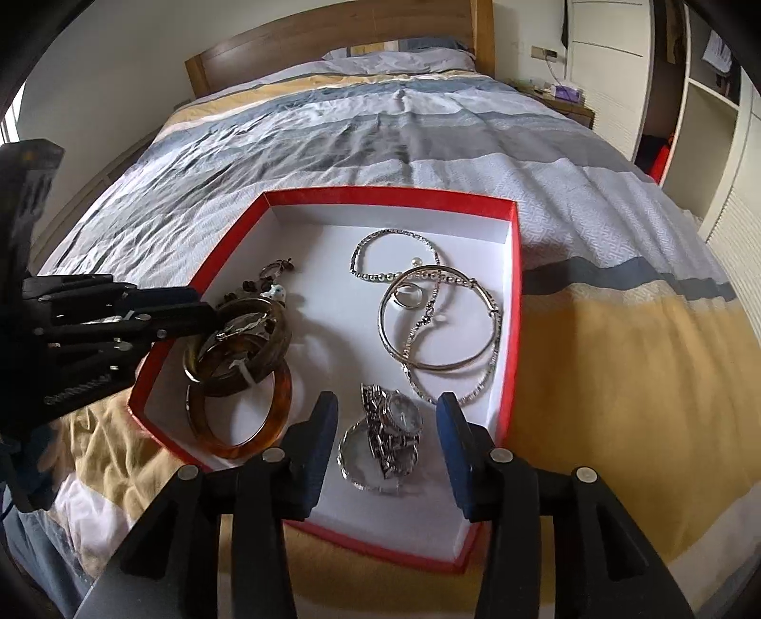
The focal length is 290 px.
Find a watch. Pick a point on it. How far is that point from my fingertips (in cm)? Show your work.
Where the fingertips would meet: at (390, 405), depth ≈ 12.9 cm
Watch: at (395, 420), depth ≈ 13.5 cm
Forward = object depth - fingertip depth = 13.5 - 12.9 = 0.6 cm
Right of the fingertips ≈ 0.2 cm
Down from the fingertips ≈ 0.9 cm
Distance = √(forward² + right² + down²) = √(0.6² + 0.2² + 0.9²) = 1.1 cm
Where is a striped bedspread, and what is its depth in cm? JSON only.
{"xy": [603, 394], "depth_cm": 11.9}
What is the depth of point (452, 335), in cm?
16.3
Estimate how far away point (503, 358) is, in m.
0.140
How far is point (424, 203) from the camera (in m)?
0.192
